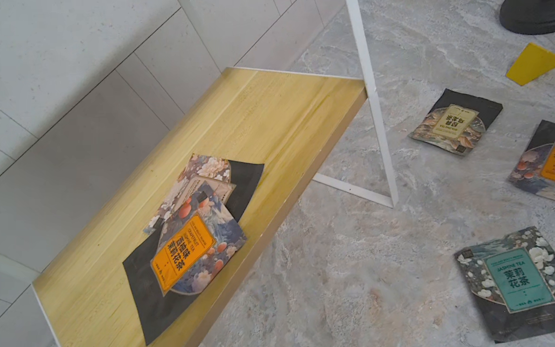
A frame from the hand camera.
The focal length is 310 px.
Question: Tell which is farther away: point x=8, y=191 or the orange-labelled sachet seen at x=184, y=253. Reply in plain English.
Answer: Between point x=8, y=191 and the orange-labelled sachet seen at x=184, y=253, the object deeper in the scene is point x=8, y=191.

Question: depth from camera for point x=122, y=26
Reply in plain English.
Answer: Looking through the camera, point x=122, y=26 is about 19.1 inches away.

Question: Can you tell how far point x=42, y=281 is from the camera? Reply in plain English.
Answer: Point x=42, y=281 appears at a camera distance of 11.4 inches.

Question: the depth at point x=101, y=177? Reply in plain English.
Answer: From where the picture was taken, point x=101, y=177 is about 20.4 inches away.

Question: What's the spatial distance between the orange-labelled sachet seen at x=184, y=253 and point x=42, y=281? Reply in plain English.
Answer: Point x=42, y=281 lies at a distance from the orange-labelled sachet seen at x=184, y=253 of about 6.4 inches.

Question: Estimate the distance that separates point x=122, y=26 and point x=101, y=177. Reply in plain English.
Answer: Going straight from point x=122, y=26 to point x=101, y=177 covers 8.4 inches.

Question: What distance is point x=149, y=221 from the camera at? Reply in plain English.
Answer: Seen from the camera, point x=149, y=221 lies at a depth of 10.5 inches.

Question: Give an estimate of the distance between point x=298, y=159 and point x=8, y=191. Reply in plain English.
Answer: As the crow flies, point x=298, y=159 to point x=8, y=191 is 17.5 inches.

